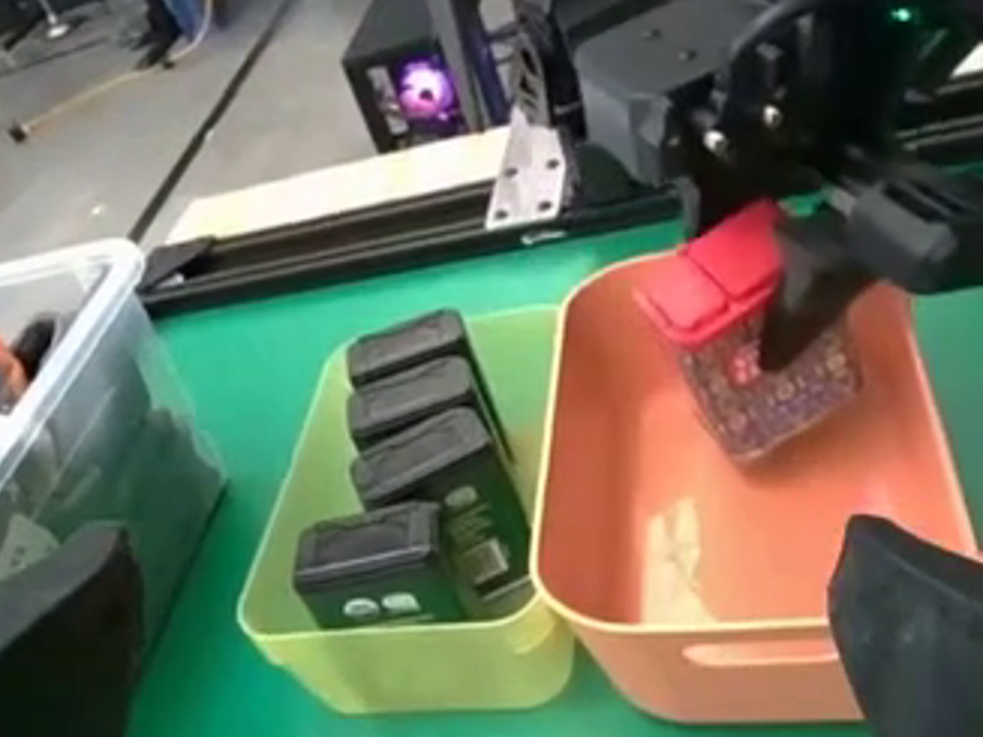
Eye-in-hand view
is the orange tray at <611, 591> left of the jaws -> No
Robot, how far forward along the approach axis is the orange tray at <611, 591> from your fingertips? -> Approx. 10.0 in
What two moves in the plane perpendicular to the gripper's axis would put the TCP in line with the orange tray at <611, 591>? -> 3.0 in to the right / 6.0 in down
